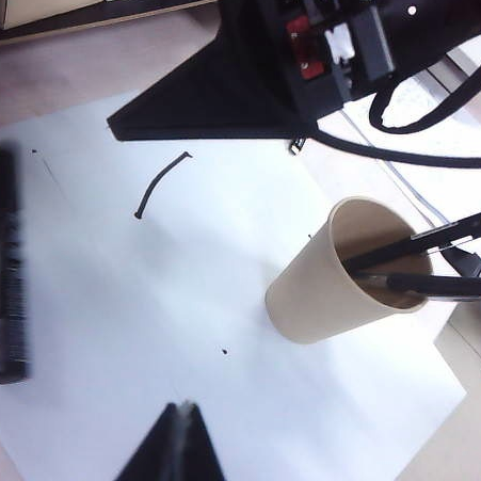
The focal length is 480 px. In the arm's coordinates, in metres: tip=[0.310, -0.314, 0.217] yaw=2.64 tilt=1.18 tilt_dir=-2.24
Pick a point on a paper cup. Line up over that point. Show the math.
Paper cup: pixel (316, 302)
Where the gripper would land: below the image
Gap right in the image ≈ 0.115 m
Gap up in the image ≈ 0.112 m
Image right, in the arm's axes = (cos(yaw), sin(yaw)) = (cos(2.64), sin(2.64)) = (-0.877, 0.481)
Image up, in the arm's axes = (-sin(yaw), cos(yaw)) = (-0.481, -0.877)
Move = gap right × image right + gap up × image up = 0.115 × (-0.877, 0.481) + 0.112 × (-0.481, -0.877) = (-0.155, -0.043) m
Goal = tip + move = (0.310, -0.314) + (-0.155, -0.043) = (0.155, -0.357) m
Distance to move = √((-0.155)² + (-0.043)²) = 0.161 m
Lined up before the move (within 0.02 m)? 0.161 ≥ 0.02, so no
